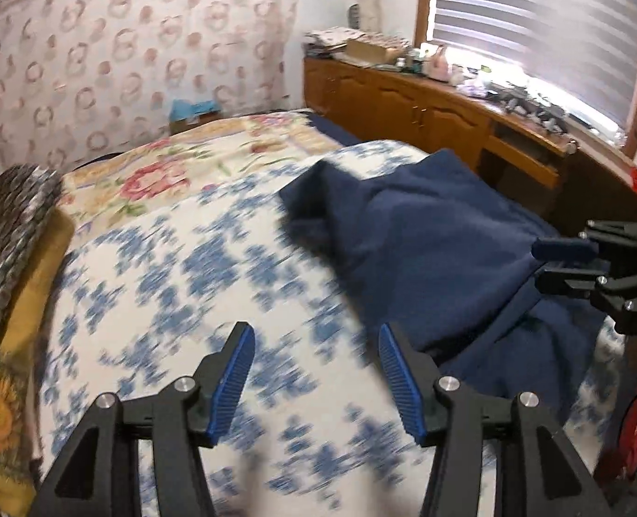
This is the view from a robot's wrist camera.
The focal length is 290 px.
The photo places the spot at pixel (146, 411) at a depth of 0.062 m.
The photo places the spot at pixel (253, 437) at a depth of 0.145 m.
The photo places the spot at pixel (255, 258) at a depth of 0.248 m.
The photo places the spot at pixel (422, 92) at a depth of 1.218 m.
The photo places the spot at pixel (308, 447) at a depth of 0.143 m.
